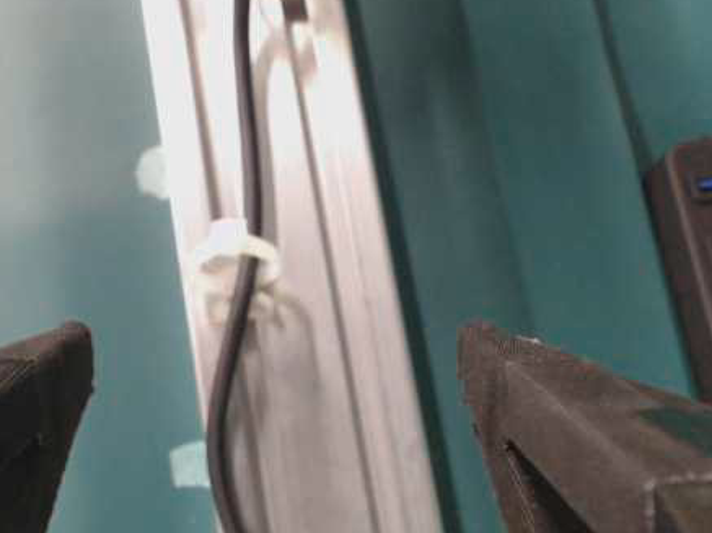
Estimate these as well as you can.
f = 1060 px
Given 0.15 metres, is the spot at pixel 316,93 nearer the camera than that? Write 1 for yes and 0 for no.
0

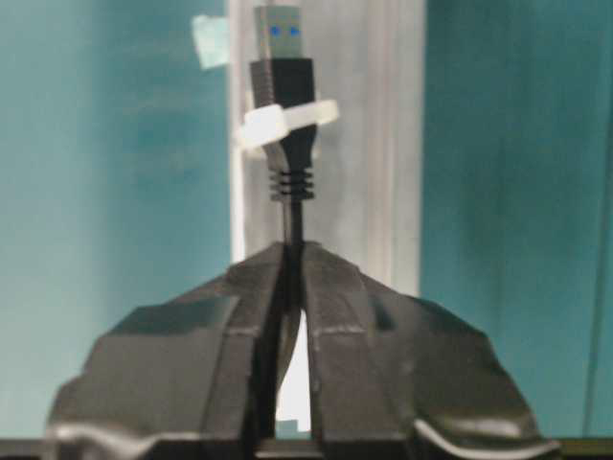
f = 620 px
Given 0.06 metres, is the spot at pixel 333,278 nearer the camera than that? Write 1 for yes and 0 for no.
0

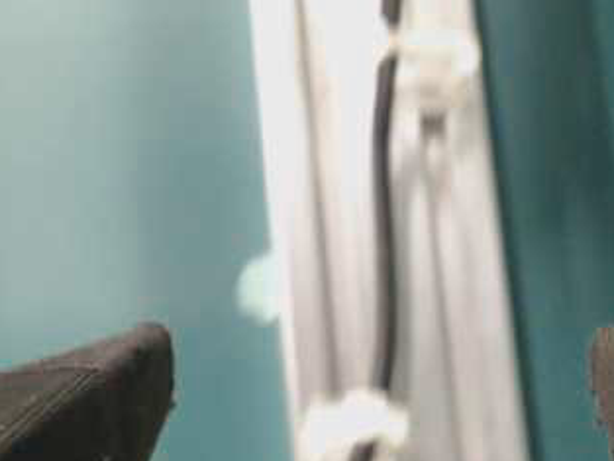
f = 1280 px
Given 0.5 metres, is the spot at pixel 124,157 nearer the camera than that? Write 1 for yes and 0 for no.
1

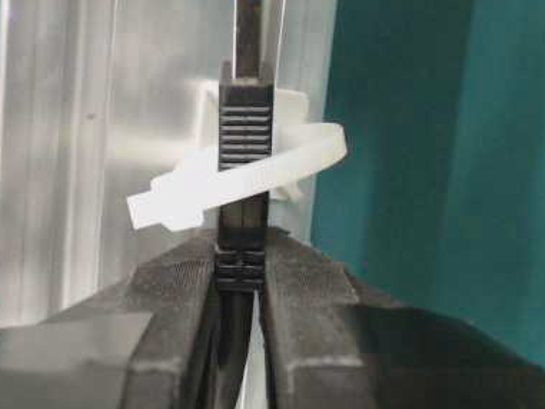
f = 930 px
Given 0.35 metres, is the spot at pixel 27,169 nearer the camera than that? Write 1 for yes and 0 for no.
1

